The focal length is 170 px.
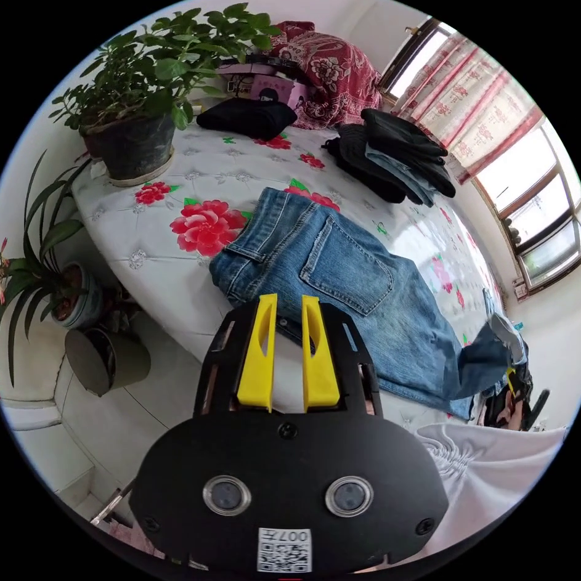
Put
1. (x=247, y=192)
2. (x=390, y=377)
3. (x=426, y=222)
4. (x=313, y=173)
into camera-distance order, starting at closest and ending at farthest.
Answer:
(x=390, y=377) → (x=247, y=192) → (x=313, y=173) → (x=426, y=222)

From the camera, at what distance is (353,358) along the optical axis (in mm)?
76

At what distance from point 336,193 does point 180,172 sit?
390mm

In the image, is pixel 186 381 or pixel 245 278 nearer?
pixel 245 278

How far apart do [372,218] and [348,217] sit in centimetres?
10.0

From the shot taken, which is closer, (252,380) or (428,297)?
(252,380)

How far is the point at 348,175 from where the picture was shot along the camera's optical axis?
493 millimetres

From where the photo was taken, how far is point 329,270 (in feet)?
0.81

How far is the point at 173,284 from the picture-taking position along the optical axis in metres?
0.21

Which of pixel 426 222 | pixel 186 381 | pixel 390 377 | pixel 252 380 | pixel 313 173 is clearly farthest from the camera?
pixel 186 381

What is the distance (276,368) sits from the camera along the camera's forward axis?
218 mm

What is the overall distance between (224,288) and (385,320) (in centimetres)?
27.9

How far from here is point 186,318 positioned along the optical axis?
207mm

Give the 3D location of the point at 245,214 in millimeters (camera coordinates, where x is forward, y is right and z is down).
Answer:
(301, -84, -143)

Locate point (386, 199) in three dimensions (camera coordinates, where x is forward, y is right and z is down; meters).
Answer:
(0.508, 0.336, -0.321)

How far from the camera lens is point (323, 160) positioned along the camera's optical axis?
18.76 inches

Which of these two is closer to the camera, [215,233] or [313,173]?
[215,233]

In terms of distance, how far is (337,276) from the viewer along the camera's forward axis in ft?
0.81

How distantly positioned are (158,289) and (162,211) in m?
0.15

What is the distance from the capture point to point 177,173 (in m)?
0.29

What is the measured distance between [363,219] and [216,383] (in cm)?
47.5

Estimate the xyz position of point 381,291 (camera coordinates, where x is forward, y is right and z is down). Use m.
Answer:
(0.265, 0.152, 0.000)

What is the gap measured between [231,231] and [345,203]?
0.30 metres
